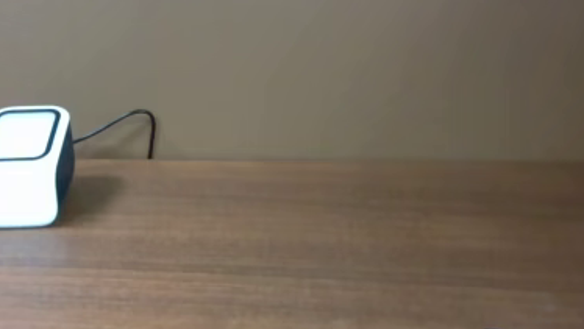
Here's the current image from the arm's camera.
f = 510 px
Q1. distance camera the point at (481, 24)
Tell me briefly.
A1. The point at (481, 24) is at a depth of 59.0 centimetres.

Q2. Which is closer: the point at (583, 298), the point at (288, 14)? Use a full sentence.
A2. Between the point at (583, 298) and the point at (288, 14), the one that comes first in depth is the point at (583, 298).

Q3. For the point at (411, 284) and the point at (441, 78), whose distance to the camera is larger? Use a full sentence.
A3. In this photo, of the point at (411, 284) and the point at (441, 78), the more distant one is the point at (441, 78).

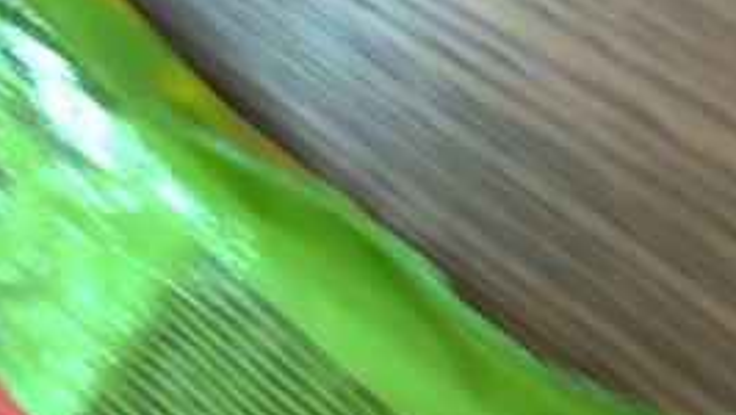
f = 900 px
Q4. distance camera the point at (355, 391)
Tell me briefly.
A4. The point at (355, 391) is at a depth of 10.8 centimetres.

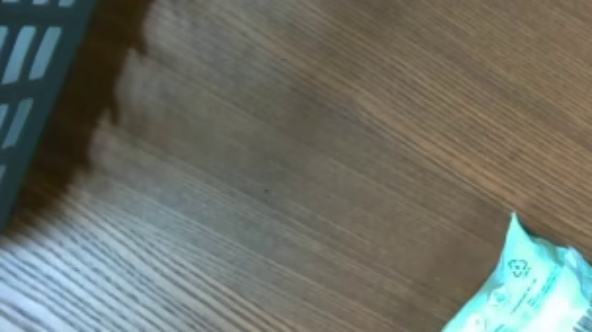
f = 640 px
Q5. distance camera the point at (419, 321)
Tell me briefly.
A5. The point at (419, 321) is at a depth of 34.5 centimetres.

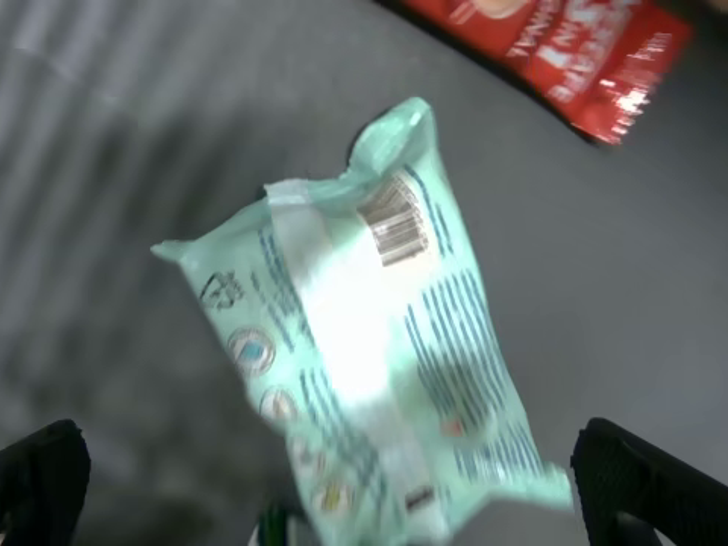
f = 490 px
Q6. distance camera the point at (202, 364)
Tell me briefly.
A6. The point at (202, 364) is at a depth of 15.3 centimetres.

